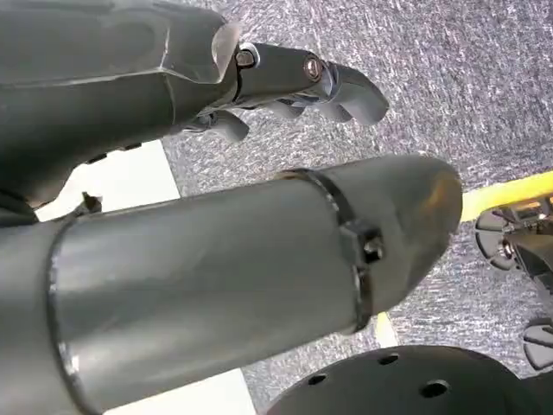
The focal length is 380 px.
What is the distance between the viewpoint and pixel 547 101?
1.337 feet

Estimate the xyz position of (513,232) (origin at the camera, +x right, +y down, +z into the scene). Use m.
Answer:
(0.273, 0.028, 0.421)

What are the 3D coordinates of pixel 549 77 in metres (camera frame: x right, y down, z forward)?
(0.301, -0.144, 0.403)

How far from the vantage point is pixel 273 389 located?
2.729 ft

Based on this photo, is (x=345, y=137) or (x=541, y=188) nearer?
(x=541, y=188)

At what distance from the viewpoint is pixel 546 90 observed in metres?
0.407

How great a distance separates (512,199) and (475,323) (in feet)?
0.592

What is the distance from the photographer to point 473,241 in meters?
0.488

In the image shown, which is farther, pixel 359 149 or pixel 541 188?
pixel 359 149

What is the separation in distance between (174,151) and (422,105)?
0.624 m

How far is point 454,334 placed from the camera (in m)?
0.528

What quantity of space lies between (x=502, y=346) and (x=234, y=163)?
56.2 cm

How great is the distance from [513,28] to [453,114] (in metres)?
0.112

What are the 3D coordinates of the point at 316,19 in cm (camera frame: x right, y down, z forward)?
(6.4, -29.9, 59.4)

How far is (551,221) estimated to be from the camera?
0.380 metres

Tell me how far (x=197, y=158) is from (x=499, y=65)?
0.628 metres

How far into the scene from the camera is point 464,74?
0.462 m

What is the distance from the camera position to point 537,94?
0.413m

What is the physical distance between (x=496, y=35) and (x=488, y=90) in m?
0.062

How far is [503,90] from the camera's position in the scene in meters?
0.435
